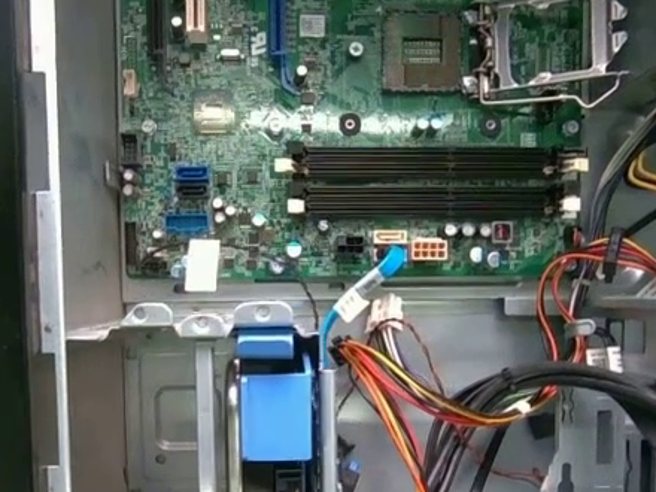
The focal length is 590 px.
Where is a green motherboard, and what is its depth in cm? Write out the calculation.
Pixel: (307, 127)
Edge pixels: (121, 123), (580, 123)
Size in the image = 580 − 121 = 459 px
Real size ≈ 24.3 cm
Depth = focal length × real size / size in the image = 590 × 24.3 / 459 = 31.2 cm
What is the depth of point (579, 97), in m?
0.301
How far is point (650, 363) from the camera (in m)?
0.261
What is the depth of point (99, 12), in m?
0.277
